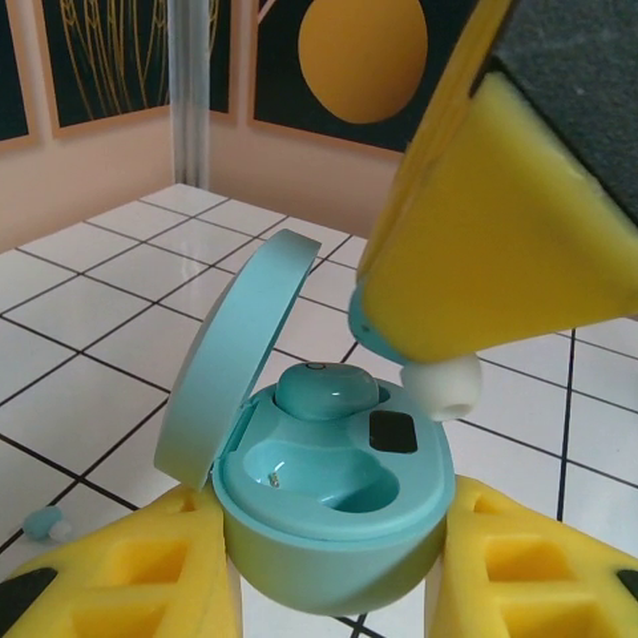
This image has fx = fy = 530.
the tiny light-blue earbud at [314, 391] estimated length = 2.0 centimetres
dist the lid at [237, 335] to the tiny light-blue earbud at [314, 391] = 3.0 centimetres
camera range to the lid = 7.1 centimetres
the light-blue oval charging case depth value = 8.4 centimetres
